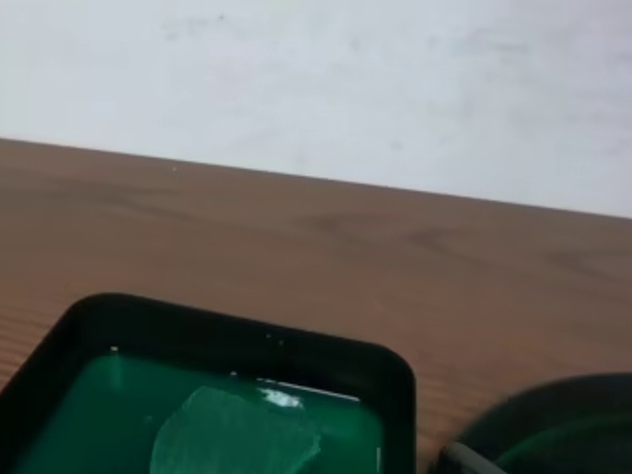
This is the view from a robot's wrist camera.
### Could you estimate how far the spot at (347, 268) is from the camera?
19.0 inches

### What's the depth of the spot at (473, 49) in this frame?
22.7 inches

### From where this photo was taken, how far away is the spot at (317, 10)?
22.3 inches

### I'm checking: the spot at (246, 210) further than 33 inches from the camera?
no

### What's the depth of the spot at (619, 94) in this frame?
23.3 inches

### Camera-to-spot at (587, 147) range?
24.2 inches

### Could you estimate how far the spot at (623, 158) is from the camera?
24.4 inches

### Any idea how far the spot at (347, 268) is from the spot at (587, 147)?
11.1 inches

